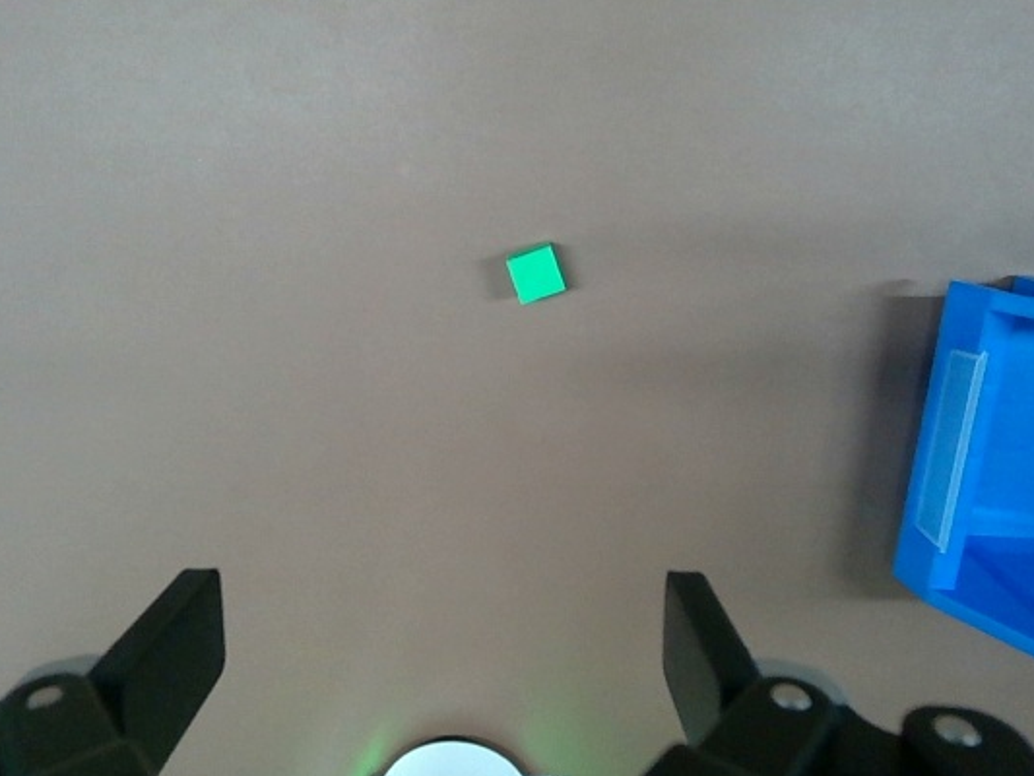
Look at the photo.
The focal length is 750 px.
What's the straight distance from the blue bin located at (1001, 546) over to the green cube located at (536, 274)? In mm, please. about 449 millimetres
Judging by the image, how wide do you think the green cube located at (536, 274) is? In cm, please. about 3.7 centimetres
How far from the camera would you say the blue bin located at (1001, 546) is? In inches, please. about 24.3 inches
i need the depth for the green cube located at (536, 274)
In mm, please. about 575 millimetres
